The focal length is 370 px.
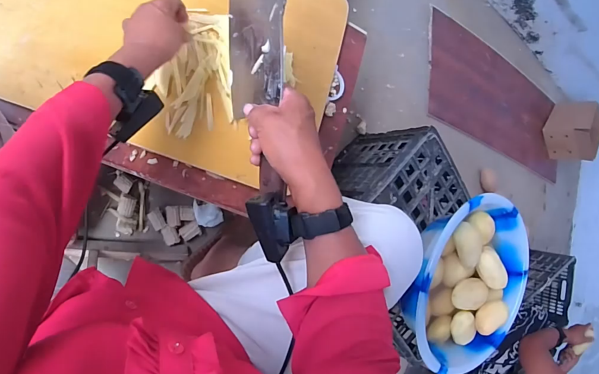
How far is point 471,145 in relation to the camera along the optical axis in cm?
116.0

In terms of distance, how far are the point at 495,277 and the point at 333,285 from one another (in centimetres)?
52.8

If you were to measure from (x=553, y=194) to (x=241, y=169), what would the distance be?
165.1 centimetres

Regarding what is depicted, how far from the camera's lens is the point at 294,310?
1.231ft

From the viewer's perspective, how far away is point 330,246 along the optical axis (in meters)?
0.362

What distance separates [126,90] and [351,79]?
42.0 centimetres

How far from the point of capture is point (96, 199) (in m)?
0.693

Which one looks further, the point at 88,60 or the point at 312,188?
the point at 88,60

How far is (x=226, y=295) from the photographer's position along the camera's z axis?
1.435 ft

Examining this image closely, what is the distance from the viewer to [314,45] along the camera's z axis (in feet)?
1.903

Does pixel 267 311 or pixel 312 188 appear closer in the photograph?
pixel 312 188

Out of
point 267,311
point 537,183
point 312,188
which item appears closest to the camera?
point 312,188

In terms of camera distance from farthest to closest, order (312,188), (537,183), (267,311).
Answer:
(537,183), (267,311), (312,188)

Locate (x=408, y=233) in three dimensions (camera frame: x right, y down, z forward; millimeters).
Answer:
(138, 57, 445)

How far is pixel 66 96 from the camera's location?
0.277 metres

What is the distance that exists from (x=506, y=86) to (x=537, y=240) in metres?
0.687

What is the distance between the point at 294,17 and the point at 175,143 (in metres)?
0.284

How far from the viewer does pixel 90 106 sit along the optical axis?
0.943 feet

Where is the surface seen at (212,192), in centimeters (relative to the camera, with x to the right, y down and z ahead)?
(-13.0, 0.9, 53.7)

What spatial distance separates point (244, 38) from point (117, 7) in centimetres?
26.1

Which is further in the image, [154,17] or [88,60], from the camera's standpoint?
[88,60]

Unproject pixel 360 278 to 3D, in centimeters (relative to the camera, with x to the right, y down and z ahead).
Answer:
(6.3, 9.0, 35.3)

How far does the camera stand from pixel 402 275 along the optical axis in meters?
0.433
